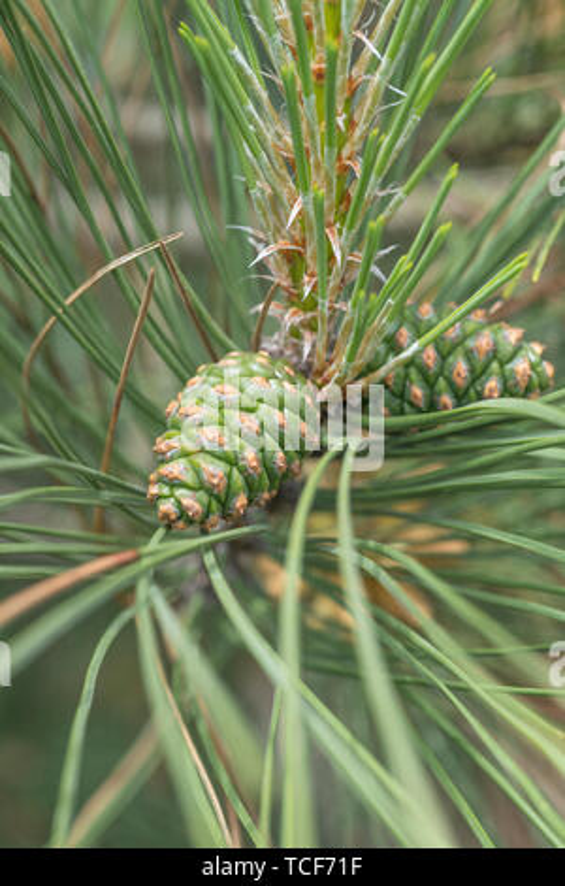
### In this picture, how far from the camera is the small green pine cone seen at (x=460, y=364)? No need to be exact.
about 27 centimeters

